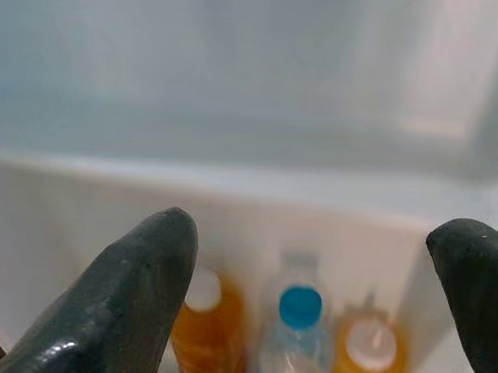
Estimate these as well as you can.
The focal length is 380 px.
Tell me how wide the white cap is. ~1.5 inches.
Depth reading at the white cap? ~11.4 inches.
